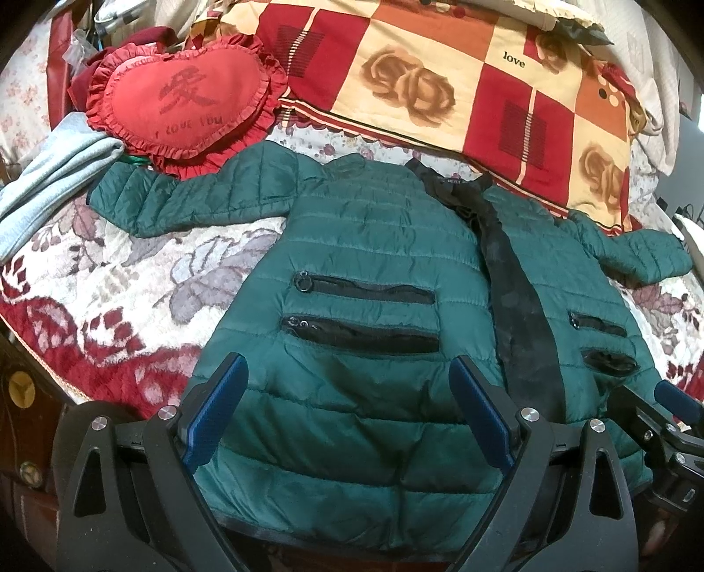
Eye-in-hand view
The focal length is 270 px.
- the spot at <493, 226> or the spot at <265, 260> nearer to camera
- the spot at <265, 260>
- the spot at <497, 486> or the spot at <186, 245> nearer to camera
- the spot at <497, 486>
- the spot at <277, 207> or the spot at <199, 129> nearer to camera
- the spot at <277, 207>
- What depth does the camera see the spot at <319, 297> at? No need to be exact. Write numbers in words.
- twenty centimetres
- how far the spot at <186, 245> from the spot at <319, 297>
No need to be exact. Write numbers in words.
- twenty-one centimetres
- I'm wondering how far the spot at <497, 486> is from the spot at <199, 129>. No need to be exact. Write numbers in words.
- sixty-two centimetres
